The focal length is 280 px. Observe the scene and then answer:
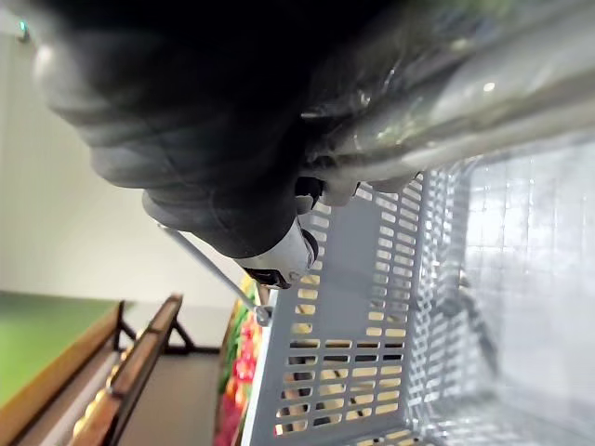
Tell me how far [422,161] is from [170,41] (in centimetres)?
5.6

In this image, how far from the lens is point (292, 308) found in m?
0.221

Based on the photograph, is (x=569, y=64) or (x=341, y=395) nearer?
(x=569, y=64)

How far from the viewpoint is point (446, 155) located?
6.3 centimetres

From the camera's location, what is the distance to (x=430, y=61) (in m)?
0.055

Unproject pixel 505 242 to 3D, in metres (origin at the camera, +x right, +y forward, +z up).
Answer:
(0.196, 0.257, -0.007)

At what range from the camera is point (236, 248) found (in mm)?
85

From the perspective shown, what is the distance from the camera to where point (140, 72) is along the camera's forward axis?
0.141ft

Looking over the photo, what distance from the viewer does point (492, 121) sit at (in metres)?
0.055

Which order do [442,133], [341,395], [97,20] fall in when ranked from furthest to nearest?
[341,395] > [442,133] > [97,20]

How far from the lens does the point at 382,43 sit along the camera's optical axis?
5.4cm

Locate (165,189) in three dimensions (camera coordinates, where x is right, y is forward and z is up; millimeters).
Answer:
(-29, 65, 10)

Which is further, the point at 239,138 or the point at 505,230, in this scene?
the point at 505,230

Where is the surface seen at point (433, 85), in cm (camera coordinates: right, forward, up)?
(2.9, 5.6, 3.0)

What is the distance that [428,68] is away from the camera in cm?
5.5

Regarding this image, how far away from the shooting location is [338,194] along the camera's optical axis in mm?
112

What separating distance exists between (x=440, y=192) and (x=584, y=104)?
273 millimetres

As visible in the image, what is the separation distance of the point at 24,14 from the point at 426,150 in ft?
0.248

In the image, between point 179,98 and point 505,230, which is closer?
point 179,98

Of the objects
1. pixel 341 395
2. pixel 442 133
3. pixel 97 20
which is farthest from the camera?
pixel 341 395

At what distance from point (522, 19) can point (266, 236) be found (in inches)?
2.69
